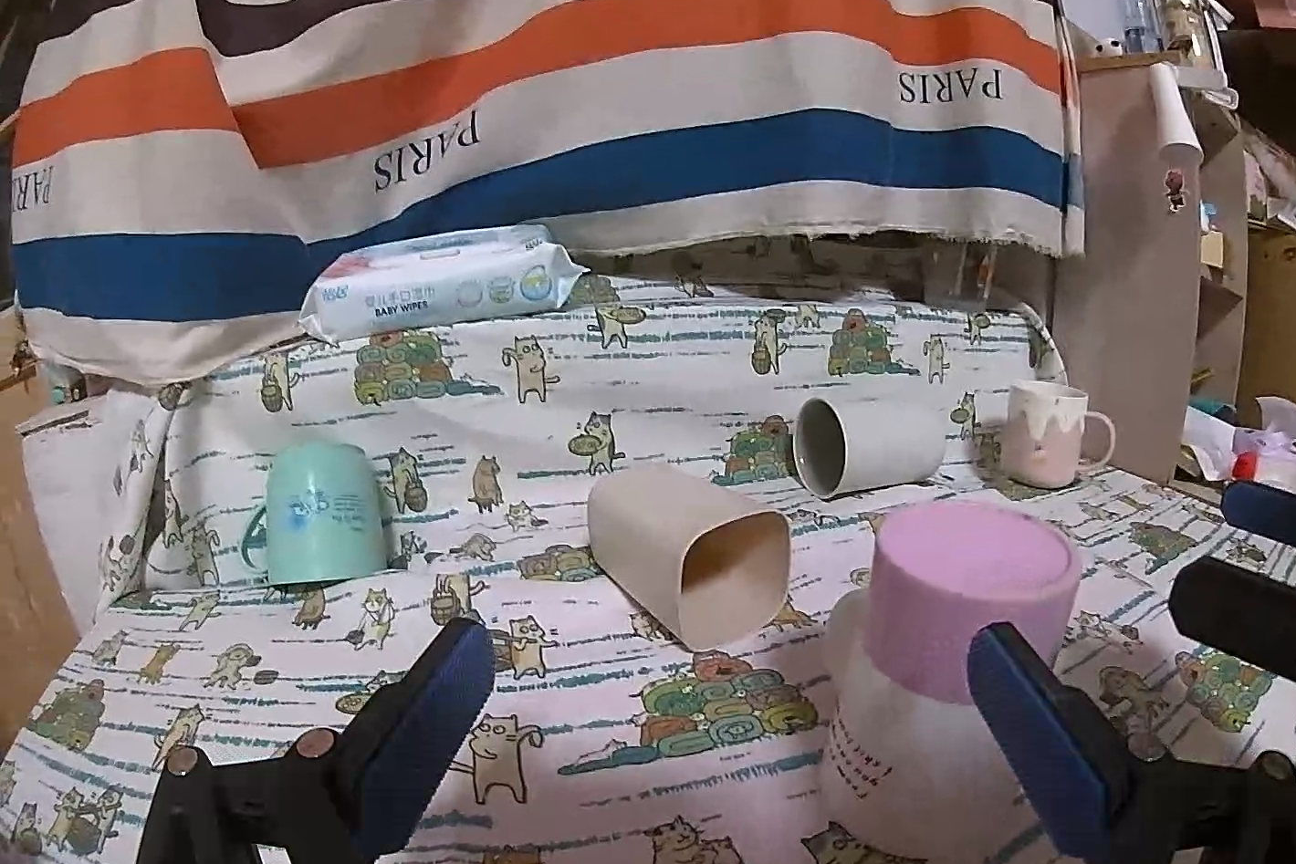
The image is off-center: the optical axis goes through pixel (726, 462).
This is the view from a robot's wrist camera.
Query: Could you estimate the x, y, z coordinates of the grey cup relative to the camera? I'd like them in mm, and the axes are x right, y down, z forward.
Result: 109, -8, 424
